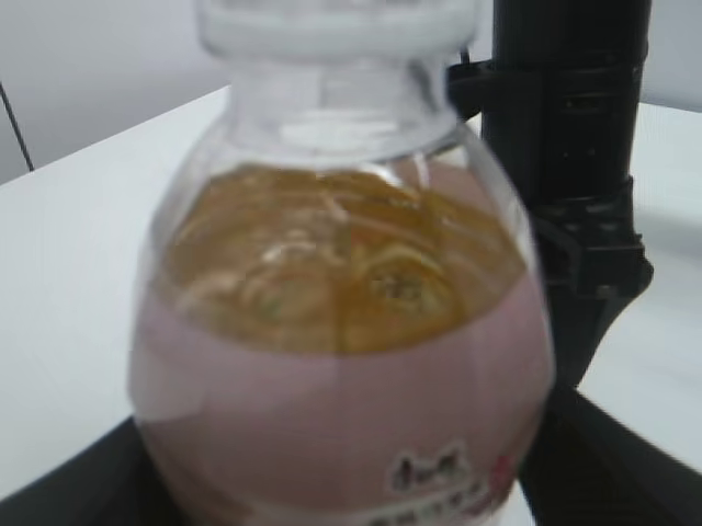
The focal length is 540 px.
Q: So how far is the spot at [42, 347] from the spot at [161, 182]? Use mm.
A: 164
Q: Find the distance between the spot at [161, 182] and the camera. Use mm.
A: 395
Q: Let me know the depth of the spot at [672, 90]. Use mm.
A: 558
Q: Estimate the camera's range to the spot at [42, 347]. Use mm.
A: 262
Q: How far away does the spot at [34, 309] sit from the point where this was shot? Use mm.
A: 284
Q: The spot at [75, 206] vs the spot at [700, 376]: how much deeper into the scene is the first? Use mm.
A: 109
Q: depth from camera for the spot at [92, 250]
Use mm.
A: 326
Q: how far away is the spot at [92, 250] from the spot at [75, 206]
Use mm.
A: 59
